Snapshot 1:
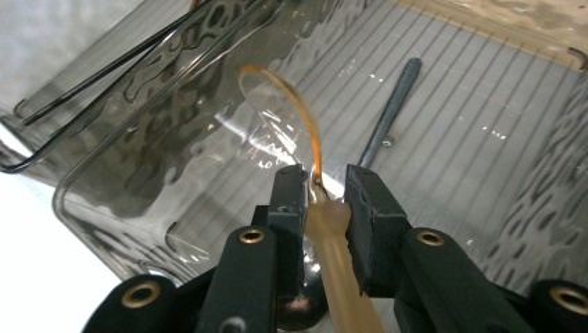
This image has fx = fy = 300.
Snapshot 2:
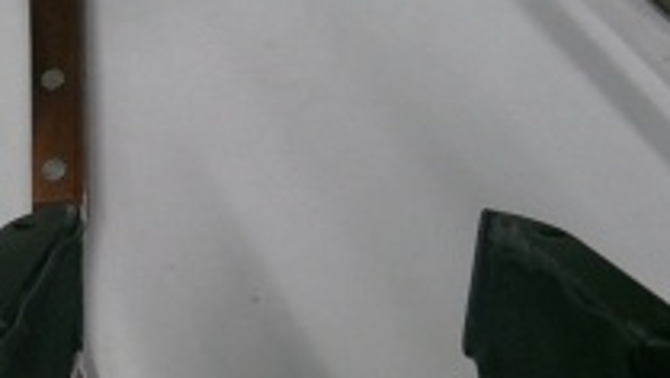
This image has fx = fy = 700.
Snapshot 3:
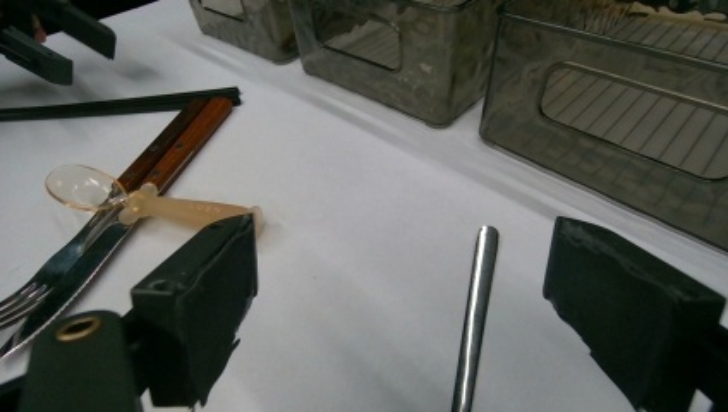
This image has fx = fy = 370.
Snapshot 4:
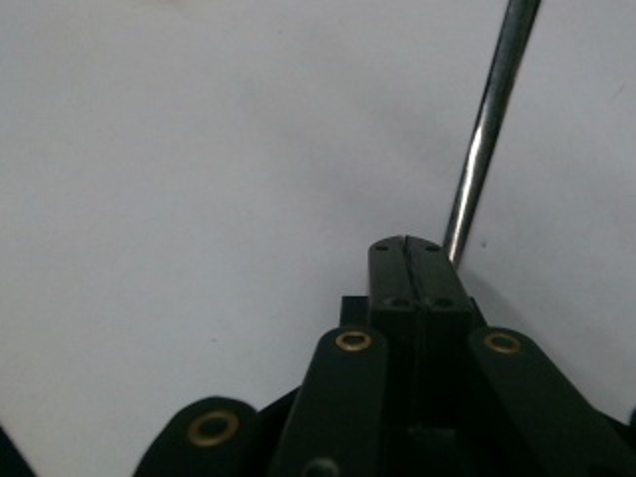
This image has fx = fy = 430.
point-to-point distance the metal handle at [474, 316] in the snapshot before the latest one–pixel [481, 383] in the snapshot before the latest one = 2.7 centimetres.
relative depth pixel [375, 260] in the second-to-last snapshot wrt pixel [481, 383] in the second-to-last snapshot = 4.3 centimetres.
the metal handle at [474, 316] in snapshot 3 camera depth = 15.7 centimetres.
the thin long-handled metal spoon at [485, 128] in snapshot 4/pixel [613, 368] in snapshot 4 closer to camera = Pixel [613, 368] in snapshot 4.
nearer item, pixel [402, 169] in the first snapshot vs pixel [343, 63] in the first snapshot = Pixel [402, 169] in the first snapshot.
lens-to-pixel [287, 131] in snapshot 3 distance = 26.3 centimetres.
